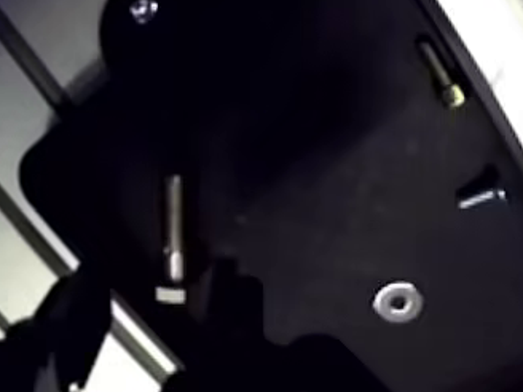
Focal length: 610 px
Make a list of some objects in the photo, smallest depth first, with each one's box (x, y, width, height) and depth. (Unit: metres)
- long metal bolt: [418, 41, 48, 69]; 0.178 m
- metal washer: [373, 280, 51, 43]; 0.224 m

